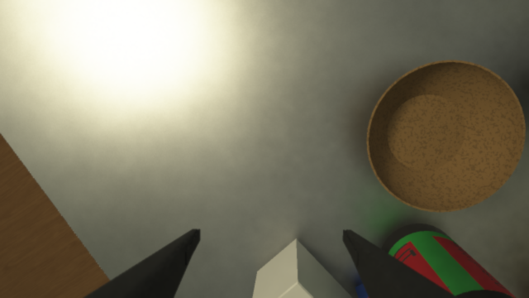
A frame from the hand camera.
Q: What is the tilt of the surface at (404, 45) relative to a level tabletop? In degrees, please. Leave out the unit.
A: 0
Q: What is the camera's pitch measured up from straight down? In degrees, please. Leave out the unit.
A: 10
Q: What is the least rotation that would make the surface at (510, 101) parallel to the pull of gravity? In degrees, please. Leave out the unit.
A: 16
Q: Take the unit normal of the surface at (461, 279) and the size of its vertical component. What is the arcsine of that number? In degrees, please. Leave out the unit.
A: 0
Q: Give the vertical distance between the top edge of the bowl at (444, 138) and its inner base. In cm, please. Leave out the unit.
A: 3.1
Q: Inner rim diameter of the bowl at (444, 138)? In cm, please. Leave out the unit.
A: 9.3
